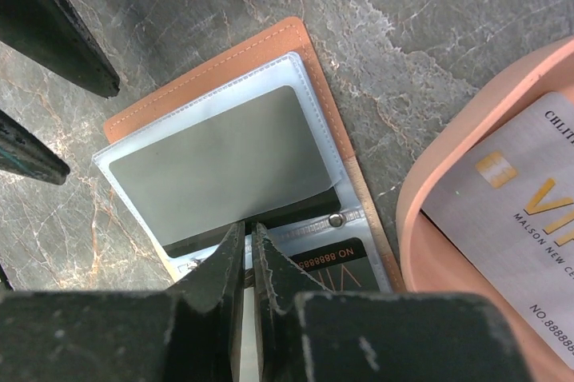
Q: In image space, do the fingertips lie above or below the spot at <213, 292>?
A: above
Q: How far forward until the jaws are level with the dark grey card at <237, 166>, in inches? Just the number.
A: 0.6
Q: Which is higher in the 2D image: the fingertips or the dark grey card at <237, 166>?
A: the dark grey card at <237, 166>
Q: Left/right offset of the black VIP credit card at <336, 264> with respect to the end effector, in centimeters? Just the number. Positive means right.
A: 3.7
